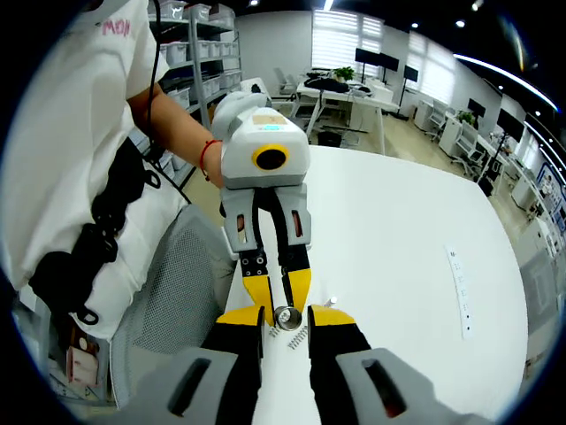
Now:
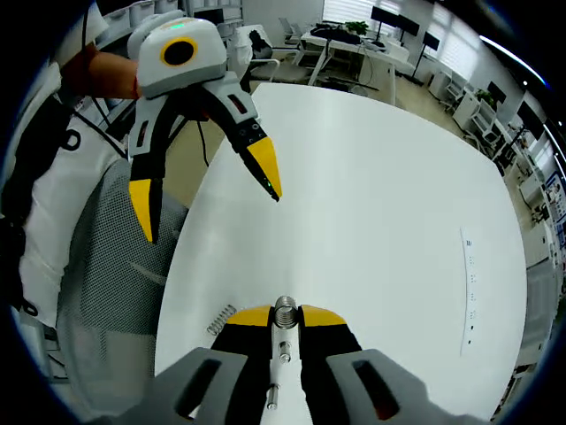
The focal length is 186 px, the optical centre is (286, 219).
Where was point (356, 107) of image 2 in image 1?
[354, 162]
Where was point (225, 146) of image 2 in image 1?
hidden
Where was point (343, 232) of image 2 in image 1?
[356, 257]
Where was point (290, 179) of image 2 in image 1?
[315, 224]
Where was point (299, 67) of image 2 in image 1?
[296, 119]
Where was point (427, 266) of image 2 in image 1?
[419, 273]
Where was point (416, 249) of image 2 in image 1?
[409, 263]
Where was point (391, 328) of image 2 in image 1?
[400, 318]
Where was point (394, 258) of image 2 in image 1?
[394, 271]
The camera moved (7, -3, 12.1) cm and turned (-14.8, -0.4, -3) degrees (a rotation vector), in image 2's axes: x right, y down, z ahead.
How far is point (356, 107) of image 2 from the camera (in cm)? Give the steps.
Same point in image 1: (354, 162)
Lens distortion: too large to triangulate
Depth ≈ 45.6 cm
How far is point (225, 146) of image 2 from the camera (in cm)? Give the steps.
Same point in image 1: hidden, so can't triangulate
Depth ≈ 36.5 cm
